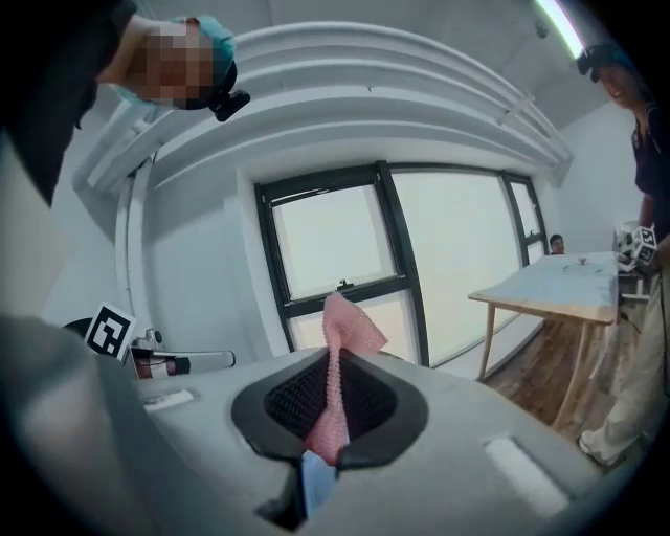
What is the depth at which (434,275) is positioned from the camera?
113.5 centimetres

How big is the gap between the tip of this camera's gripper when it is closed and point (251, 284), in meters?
0.721

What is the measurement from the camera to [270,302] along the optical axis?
0.878 meters

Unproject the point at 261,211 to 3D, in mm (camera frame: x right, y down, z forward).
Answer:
(-500, -380, 969)

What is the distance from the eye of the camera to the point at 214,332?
27.18 inches

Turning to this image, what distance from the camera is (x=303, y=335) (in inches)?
41.72

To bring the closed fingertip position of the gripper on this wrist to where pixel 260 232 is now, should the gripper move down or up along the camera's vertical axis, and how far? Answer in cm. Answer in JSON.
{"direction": "up", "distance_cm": 28.3}

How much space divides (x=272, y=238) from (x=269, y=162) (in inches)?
18.70

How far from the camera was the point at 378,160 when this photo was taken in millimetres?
1049

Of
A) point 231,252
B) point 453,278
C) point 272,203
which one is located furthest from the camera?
point 453,278

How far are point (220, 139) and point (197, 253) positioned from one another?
2.328ft

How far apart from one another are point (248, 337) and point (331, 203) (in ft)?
3.288

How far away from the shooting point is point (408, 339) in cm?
112.0

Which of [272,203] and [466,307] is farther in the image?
[466,307]

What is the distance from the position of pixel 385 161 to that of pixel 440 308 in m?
1.241

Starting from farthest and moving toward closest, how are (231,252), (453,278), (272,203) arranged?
1. (453,278)
2. (272,203)
3. (231,252)

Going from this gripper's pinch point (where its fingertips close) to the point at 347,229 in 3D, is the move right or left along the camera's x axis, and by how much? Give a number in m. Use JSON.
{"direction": "right", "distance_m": 0.088}

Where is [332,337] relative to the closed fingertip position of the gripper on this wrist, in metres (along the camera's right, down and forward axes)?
(0.005, -0.005, -0.001)

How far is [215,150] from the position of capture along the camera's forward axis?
27.55 inches

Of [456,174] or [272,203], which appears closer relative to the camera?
[272,203]

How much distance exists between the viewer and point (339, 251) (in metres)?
1.116

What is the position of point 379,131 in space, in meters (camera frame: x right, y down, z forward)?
(0.275, -0.866, 0.792)

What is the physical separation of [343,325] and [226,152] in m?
1.158

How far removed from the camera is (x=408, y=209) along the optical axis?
1.144 meters

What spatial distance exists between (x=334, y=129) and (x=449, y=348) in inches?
74.31

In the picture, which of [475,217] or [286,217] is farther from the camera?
[475,217]

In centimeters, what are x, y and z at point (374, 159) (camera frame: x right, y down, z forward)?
(28.7, -81.4, 102.6)
